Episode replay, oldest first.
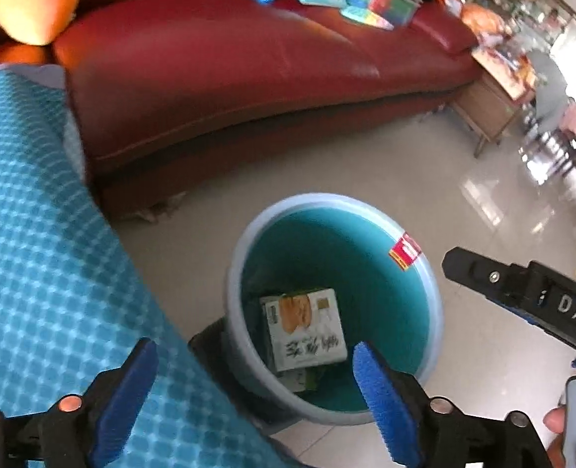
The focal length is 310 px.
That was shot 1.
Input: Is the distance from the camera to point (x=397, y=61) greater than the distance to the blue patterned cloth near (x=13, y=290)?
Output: Yes
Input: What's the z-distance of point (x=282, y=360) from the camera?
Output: 37.6cm
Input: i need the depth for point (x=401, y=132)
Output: 130.7cm
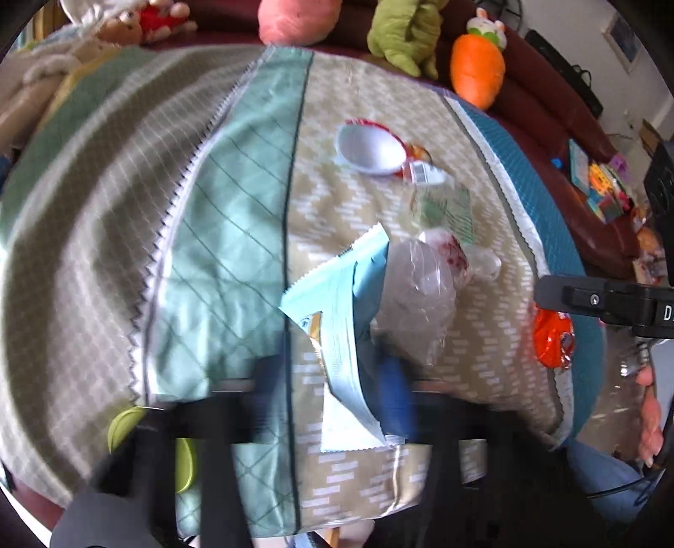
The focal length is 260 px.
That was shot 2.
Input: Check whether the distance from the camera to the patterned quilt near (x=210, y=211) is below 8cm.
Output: No
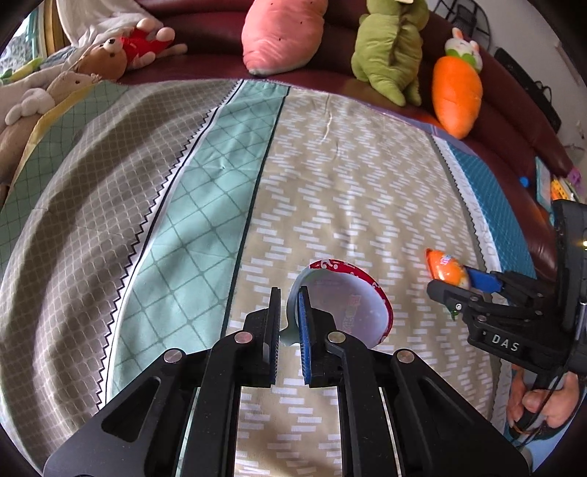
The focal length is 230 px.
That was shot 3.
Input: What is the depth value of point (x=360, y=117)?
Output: 31.4cm
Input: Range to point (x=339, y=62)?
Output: 58.5cm
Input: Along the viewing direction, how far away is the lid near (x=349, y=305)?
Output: 12.9cm
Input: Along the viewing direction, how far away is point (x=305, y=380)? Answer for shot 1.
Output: 39.8cm
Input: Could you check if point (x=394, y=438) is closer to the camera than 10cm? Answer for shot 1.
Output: Yes
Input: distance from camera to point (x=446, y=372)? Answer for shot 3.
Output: 13.9cm
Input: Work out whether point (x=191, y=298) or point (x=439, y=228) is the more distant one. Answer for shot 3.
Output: Point (x=439, y=228)
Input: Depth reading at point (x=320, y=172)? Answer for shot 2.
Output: 21.4cm
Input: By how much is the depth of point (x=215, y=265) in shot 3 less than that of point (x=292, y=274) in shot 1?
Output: 26.2cm
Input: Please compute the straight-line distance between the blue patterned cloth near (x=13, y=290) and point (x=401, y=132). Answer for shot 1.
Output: 146.3cm
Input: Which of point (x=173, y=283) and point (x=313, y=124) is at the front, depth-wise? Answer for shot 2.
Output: Point (x=173, y=283)
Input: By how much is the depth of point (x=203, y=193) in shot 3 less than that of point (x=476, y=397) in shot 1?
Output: 54.5cm
